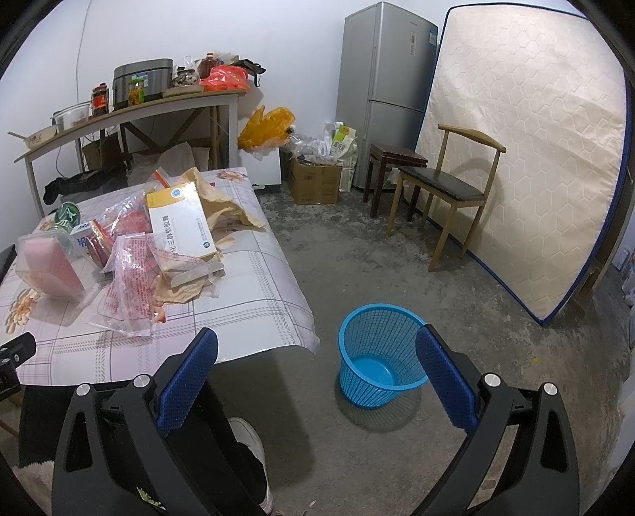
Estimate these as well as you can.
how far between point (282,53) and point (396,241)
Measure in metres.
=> around 1.83 m
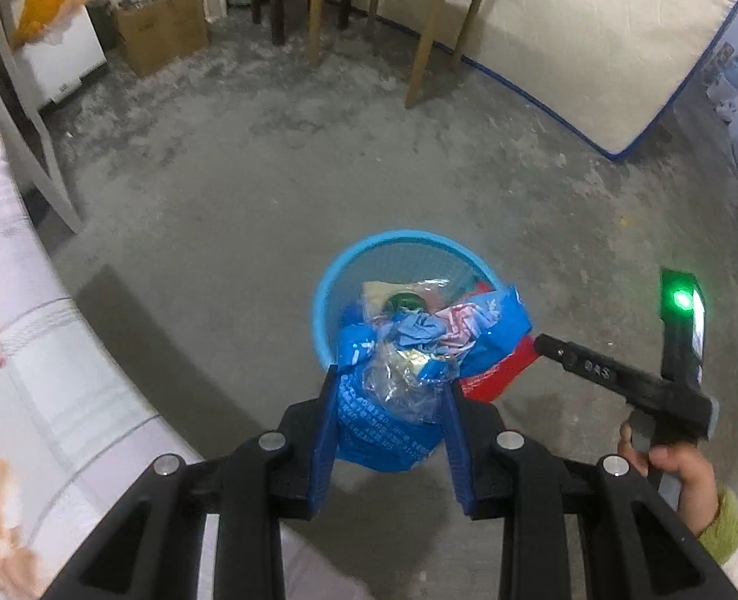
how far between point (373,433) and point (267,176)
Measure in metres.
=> around 0.75 m
